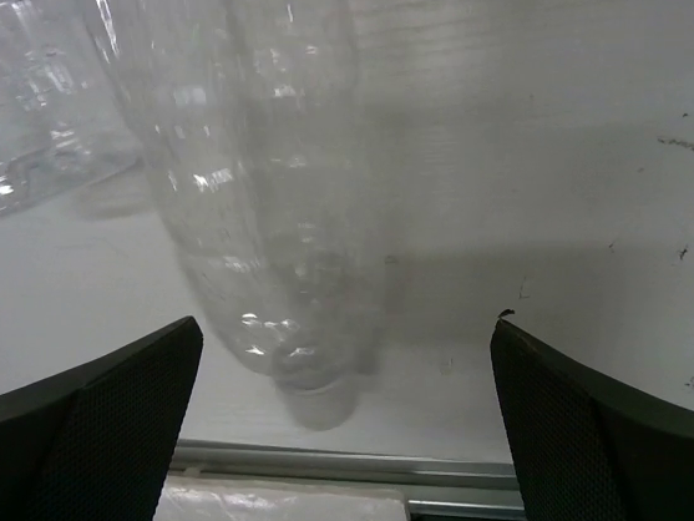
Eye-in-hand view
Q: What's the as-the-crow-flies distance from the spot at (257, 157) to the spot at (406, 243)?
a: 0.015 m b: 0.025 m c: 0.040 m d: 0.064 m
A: d
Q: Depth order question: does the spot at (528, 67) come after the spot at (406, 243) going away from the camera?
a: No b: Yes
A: a
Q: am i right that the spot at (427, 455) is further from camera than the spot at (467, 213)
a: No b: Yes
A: b
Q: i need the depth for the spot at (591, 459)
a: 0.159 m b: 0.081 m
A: b
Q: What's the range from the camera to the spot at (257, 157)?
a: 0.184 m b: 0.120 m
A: a
